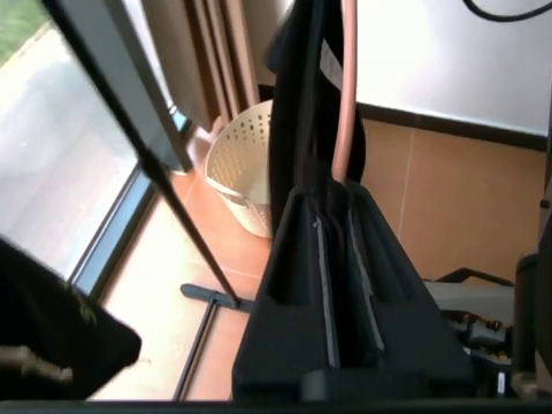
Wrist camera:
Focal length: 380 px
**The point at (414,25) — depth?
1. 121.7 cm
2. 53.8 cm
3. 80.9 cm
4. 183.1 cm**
1

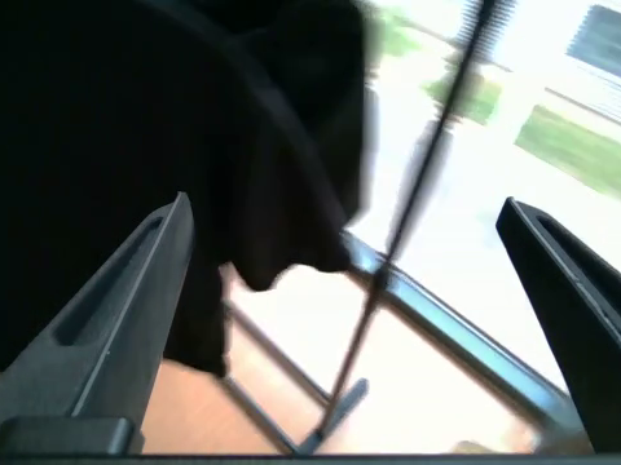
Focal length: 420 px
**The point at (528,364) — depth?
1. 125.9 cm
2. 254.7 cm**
1

